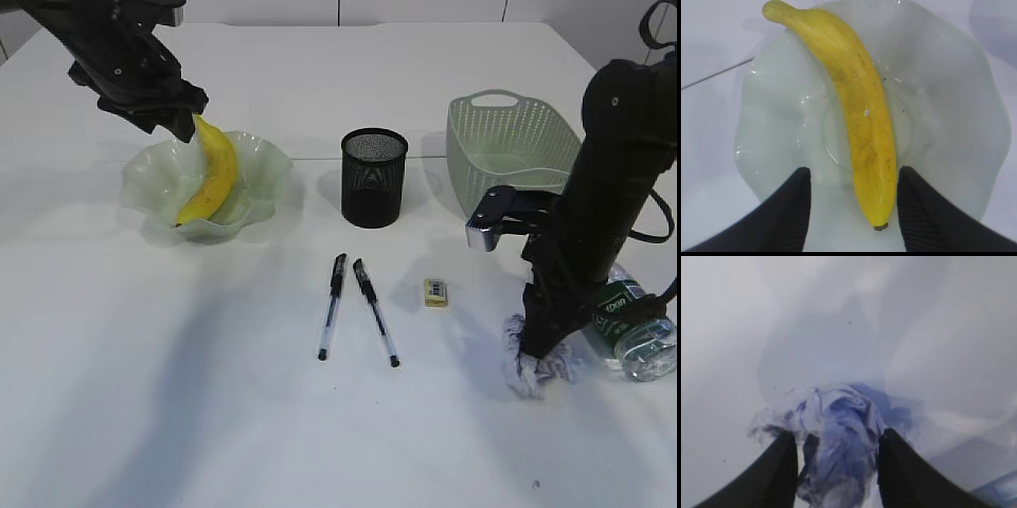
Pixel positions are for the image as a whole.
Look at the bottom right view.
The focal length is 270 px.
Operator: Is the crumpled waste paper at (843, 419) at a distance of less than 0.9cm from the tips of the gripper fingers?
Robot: No.
